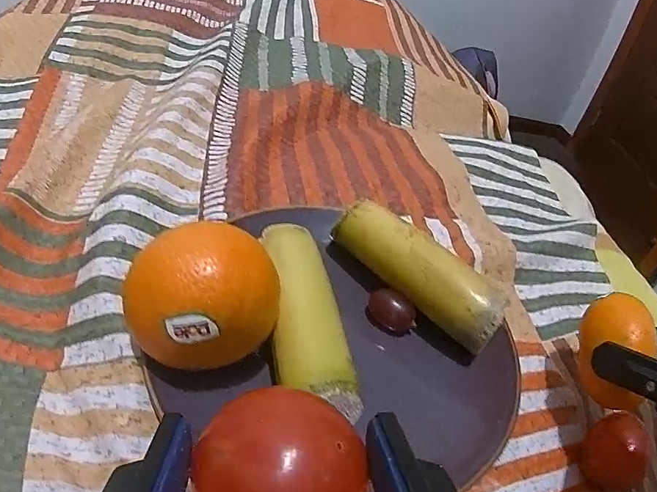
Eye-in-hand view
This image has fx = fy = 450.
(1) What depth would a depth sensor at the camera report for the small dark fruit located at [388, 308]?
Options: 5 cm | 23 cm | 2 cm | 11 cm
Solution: 23 cm
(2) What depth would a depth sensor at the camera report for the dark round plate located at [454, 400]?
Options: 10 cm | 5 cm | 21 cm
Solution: 21 cm
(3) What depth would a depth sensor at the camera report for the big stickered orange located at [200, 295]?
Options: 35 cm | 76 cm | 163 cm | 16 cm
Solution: 16 cm
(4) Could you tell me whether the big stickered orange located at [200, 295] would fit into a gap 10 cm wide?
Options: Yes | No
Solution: Yes
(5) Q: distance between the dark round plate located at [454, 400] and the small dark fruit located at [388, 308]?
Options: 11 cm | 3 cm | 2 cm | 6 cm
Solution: 6 cm
